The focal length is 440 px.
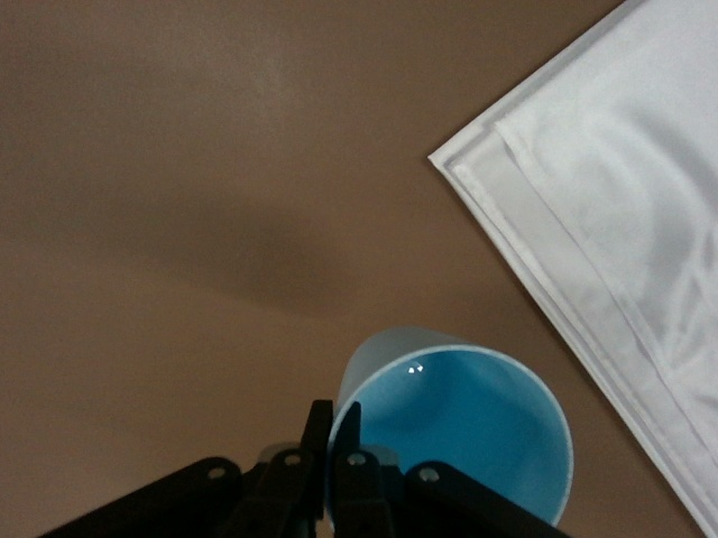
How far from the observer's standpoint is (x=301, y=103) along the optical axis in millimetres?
296

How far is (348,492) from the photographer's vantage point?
0.100m

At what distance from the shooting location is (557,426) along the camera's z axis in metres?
0.149

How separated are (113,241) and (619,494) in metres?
0.452

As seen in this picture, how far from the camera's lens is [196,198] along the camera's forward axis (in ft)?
1.020

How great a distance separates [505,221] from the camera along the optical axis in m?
0.306

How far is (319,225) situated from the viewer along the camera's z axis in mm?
315

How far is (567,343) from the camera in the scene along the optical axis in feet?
1.083

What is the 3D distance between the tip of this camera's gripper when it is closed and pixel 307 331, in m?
0.172

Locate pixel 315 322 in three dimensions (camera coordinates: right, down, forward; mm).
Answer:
(-35, 37, 331)

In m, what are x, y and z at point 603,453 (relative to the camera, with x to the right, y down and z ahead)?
(0.196, 0.146, 0.351)

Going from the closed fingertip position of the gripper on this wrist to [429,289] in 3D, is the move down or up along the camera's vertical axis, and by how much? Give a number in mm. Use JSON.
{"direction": "up", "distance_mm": 50}

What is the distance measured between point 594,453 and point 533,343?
0.113m

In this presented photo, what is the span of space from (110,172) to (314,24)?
0.578 ft

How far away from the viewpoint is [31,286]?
0.329 metres

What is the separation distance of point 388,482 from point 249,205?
0.788ft

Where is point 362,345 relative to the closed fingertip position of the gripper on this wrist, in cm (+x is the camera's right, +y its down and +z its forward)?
(1.1, -3.0, 3.0)

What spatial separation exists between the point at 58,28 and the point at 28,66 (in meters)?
0.034

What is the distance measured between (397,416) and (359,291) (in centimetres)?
12.4

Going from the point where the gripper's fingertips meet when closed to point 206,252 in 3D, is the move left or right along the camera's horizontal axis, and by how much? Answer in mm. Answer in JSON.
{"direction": "left", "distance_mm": 104}

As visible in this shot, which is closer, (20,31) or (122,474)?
(20,31)

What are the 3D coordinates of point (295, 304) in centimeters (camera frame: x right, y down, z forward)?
(-5.0, 2.3, 32.8)

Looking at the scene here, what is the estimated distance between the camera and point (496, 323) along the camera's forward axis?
0.327 m
